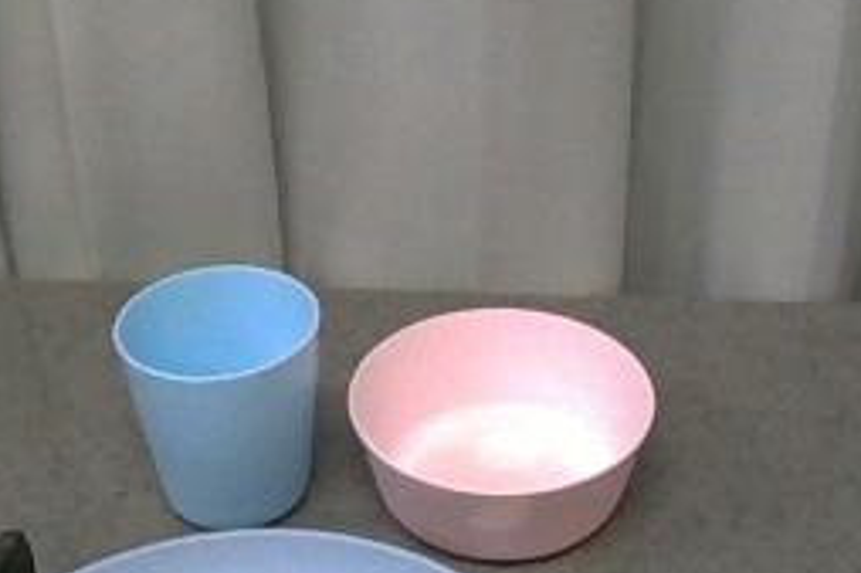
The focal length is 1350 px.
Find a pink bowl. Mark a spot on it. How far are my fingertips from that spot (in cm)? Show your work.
Where the fingertips would meet: pixel (562, 567), depth ~ 10.0 cm
Pink bowl: pixel (503, 418), depth ~ 58.5 cm
Ahead = object depth - fingertip depth = 58.5 - 10.0 = 48.5 cm
Right of the fingertips ~ 1.2 cm
Down from the fingertips ~ 4.5 cm
Distance = sqrt(ahead**2 + right**2 + down**2) = sqrt(48.5**2 + 1.2**2 + 4.5**2) = 48.7 cm
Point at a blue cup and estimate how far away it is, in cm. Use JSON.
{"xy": [218, 347], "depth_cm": 55.1}
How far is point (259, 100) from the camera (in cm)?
64.2
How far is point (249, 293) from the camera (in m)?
0.545
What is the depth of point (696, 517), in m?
0.538
